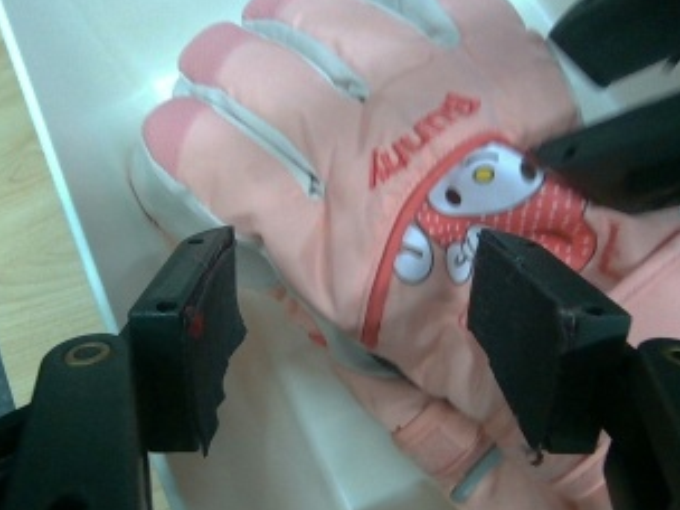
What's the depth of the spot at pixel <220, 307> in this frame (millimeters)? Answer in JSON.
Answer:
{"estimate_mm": 86}
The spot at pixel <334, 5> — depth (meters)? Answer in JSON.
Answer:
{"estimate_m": 0.126}
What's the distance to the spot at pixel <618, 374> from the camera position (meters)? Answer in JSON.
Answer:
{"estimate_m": 0.069}
